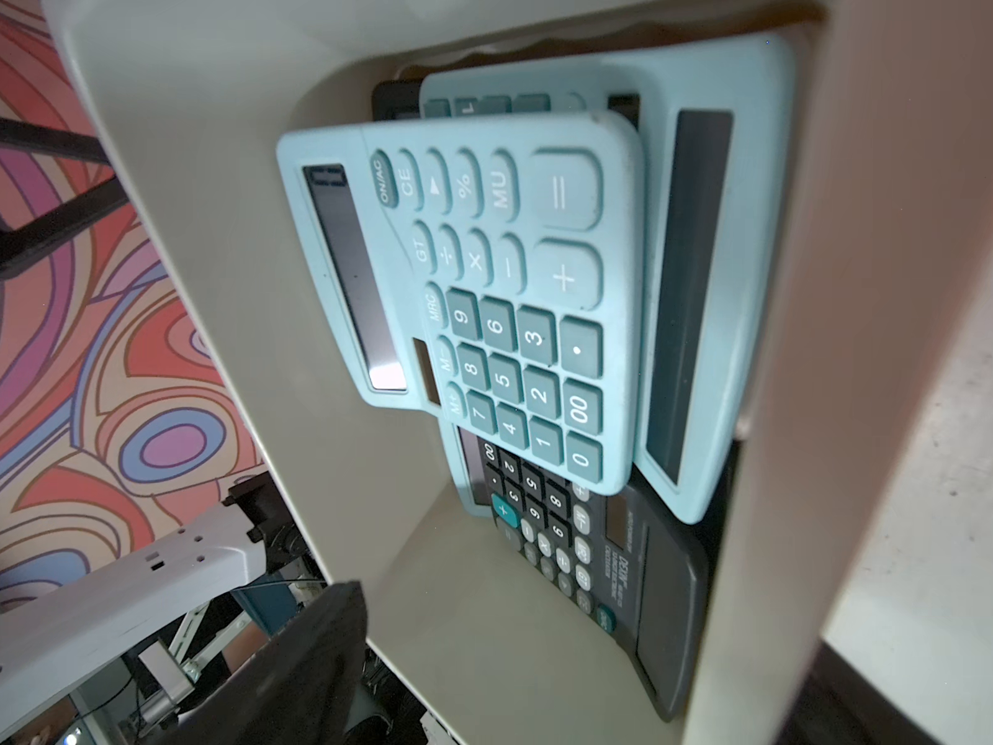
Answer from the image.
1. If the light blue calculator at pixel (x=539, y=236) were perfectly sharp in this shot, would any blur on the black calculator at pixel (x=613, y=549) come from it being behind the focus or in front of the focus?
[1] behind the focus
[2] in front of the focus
1
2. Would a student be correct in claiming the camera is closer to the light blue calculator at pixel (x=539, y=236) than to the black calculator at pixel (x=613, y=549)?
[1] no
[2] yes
2
